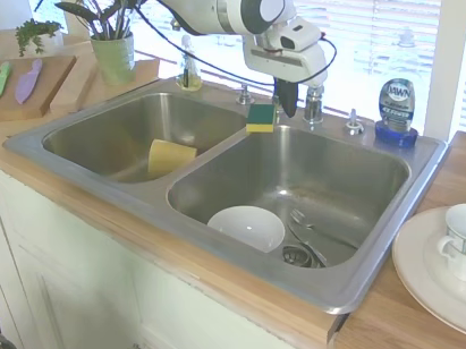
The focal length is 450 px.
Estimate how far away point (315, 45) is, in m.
0.805
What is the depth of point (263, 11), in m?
0.706
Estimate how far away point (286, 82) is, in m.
0.887
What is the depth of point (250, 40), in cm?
89.3
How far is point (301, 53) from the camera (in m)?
0.789
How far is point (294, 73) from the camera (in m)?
0.841
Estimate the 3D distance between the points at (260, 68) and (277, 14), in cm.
19.6
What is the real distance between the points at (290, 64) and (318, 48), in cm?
6.2
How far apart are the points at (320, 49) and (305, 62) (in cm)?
4.1
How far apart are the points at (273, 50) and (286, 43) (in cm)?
5.2
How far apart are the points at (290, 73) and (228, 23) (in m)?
0.185
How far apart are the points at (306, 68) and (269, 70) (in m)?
0.118
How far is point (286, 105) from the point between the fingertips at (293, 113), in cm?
2.8
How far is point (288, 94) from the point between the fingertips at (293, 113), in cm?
6.0
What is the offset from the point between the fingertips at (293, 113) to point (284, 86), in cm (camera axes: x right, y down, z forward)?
-2.1, -5.5, -4.6
